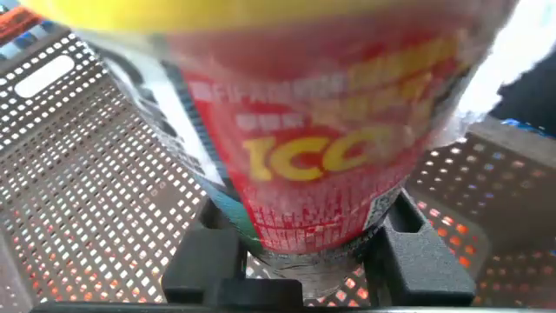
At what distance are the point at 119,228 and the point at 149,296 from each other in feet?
0.242

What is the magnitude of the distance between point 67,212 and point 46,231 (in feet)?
0.082

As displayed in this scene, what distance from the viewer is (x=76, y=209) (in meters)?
0.286

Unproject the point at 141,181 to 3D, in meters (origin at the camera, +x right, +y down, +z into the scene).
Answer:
(-0.136, 0.020, 0.283)

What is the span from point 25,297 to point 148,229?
11.3 centimetres

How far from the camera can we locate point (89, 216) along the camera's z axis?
0.916 ft

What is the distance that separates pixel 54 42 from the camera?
1.093ft

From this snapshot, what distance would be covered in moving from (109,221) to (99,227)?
11 mm

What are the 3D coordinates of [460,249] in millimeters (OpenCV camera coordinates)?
(135, 65, 207)

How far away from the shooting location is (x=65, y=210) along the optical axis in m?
0.287

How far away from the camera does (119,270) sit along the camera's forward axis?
248mm

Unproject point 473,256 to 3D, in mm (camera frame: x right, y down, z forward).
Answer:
(141, 68, 203)

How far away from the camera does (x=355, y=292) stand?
20.0cm

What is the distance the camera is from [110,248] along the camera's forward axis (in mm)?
260

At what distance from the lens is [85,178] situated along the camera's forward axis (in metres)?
0.296

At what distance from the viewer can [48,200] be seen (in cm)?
29.5

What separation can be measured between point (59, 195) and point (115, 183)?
0.066 meters
